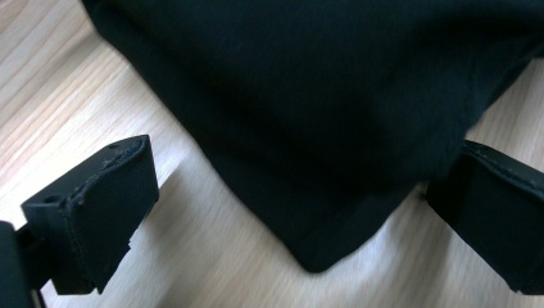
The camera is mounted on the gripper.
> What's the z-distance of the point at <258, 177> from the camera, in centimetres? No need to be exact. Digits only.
9
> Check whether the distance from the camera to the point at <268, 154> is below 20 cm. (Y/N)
Y
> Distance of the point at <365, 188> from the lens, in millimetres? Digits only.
83
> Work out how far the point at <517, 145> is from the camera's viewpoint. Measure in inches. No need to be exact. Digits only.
4
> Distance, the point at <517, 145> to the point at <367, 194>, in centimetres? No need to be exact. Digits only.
7
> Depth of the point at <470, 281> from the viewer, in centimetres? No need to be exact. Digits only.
9
